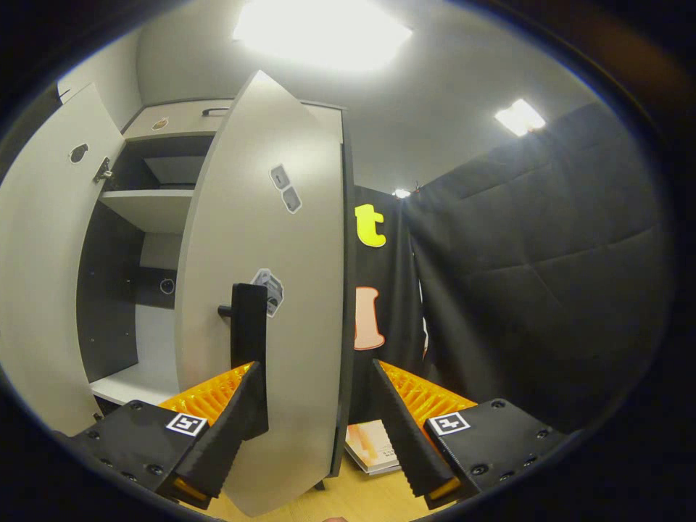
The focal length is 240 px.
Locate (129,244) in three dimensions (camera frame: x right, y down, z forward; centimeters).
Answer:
(-58.6, -5.7, 40.9)

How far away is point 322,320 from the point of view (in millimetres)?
309

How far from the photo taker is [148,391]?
27.0 cm

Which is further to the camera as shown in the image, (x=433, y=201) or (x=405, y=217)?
(x=405, y=217)

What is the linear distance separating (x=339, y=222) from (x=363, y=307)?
0.632 metres

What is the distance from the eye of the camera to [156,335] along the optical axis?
441mm

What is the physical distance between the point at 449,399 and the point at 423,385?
0.020 m

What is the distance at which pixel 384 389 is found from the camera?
112 millimetres

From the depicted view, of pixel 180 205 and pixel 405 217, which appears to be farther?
pixel 405 217

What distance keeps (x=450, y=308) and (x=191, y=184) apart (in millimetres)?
1098

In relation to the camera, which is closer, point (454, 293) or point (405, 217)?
point (454, 293)

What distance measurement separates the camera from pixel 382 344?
91.9 cm

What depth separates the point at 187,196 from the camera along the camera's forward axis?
33.8cm

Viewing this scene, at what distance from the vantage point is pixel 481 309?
0.773 meters

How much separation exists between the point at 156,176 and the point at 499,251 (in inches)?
46.69

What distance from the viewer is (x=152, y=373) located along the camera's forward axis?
387 mm

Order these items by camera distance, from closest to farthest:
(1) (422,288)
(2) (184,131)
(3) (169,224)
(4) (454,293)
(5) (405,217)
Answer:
(2) (184,131) → (3) (169,224) → (4) (454,293) → (1) (422,288) → (5) (405,217)

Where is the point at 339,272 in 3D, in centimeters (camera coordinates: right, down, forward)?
(-1.2, 2.1, 34.9)

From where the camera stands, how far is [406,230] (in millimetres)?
1198

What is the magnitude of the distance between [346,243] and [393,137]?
1.196 metres

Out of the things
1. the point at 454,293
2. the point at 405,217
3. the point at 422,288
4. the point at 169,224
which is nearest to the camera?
the point at 169,224

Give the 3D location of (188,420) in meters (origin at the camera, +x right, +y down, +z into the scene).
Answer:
(-0.059, 0.072, 0.052)

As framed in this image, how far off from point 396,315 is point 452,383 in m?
0.447
